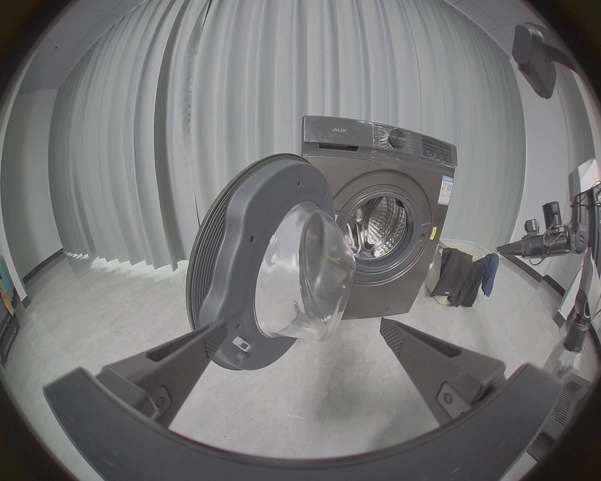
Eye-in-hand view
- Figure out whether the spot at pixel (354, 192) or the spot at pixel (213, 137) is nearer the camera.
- the spot at pixel (354, 192)
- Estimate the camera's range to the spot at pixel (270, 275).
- 8.6 in
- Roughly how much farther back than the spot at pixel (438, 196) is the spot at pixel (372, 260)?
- 7.2 in
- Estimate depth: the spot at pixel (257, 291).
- 8.6 in
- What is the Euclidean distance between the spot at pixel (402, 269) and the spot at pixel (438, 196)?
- 13.1 in
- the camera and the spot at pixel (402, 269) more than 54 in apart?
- no
